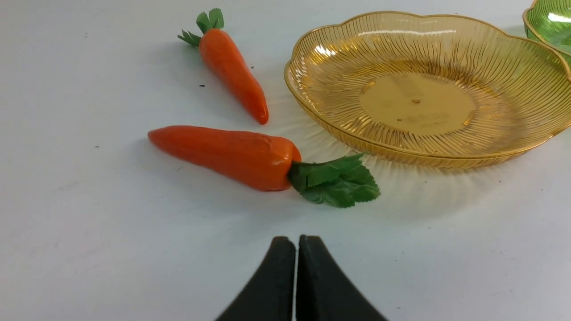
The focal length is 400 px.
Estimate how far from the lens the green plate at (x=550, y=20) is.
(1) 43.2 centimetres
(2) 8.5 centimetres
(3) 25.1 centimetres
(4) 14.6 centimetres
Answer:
1
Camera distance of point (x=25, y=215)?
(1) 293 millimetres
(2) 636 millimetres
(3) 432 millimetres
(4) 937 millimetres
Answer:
1
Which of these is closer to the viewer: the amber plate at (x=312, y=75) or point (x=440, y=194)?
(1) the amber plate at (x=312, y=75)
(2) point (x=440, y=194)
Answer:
2
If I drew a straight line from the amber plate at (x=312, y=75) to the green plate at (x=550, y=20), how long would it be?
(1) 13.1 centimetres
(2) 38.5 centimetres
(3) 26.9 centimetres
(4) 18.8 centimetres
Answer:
3
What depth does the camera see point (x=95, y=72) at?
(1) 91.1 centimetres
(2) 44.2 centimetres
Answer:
2
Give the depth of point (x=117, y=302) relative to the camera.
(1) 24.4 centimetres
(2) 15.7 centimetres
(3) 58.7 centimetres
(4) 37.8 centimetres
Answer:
1
